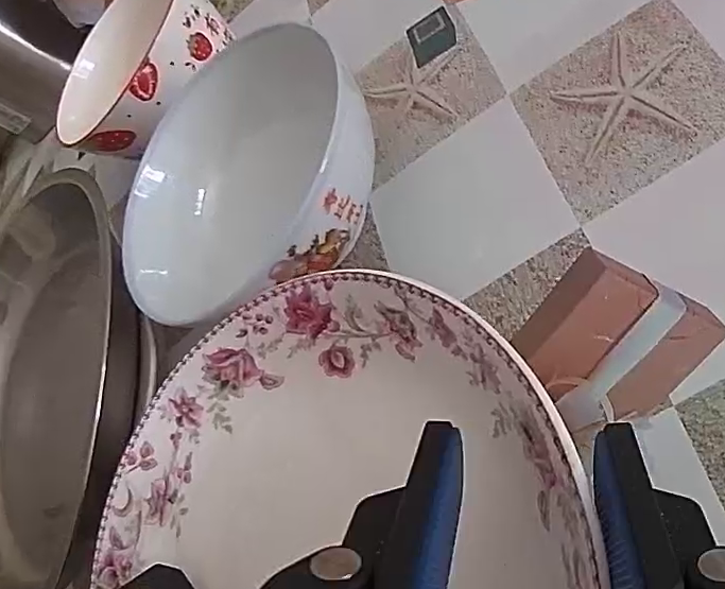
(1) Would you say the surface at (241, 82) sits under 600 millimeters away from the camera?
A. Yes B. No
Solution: A
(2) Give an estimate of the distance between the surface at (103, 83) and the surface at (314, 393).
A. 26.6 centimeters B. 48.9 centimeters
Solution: A
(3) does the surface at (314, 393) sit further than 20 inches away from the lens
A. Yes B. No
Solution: B
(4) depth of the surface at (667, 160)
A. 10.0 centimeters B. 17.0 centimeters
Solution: B
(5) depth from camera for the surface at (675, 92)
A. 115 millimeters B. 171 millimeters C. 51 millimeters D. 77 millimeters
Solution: B
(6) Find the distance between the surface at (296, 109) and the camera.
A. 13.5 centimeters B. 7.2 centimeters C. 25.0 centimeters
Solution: C
